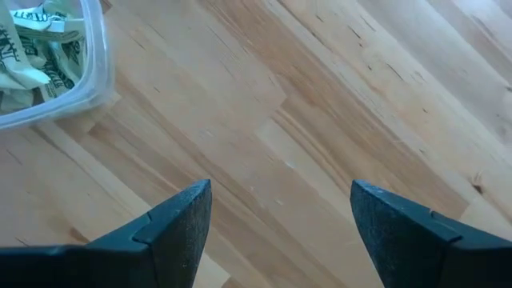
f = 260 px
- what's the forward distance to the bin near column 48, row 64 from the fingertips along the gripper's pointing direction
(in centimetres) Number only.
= 8.0
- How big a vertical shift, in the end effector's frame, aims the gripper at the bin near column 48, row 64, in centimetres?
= up: 4.5
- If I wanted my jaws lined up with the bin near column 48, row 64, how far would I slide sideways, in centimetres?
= left: 14.9
